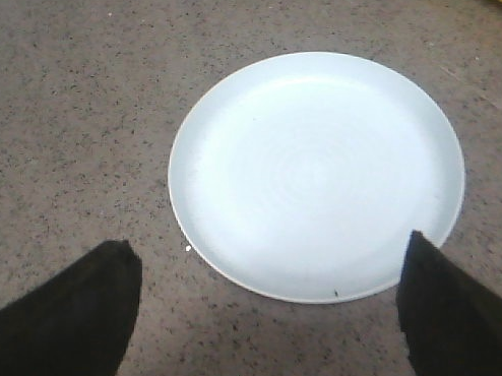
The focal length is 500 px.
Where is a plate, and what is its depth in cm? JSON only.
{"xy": [313, 158], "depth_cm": 33.2}
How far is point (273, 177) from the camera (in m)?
0.325
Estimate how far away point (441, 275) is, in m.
0.095
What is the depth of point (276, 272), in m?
0.288
